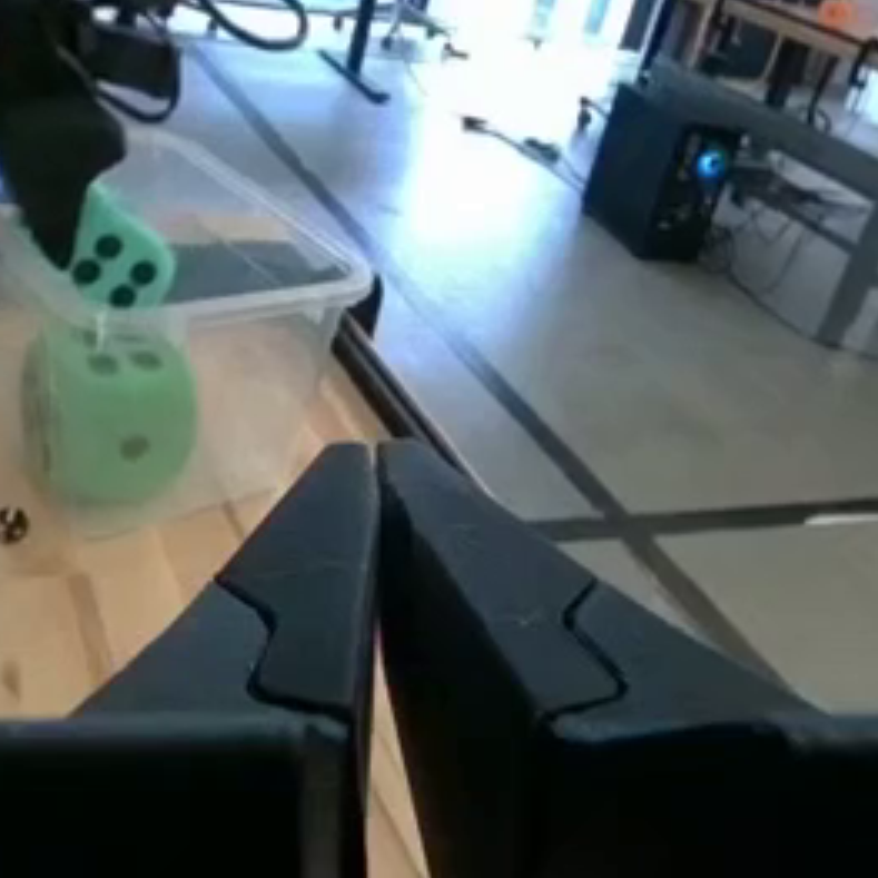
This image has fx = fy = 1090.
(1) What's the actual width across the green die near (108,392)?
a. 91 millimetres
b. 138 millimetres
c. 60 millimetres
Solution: a.
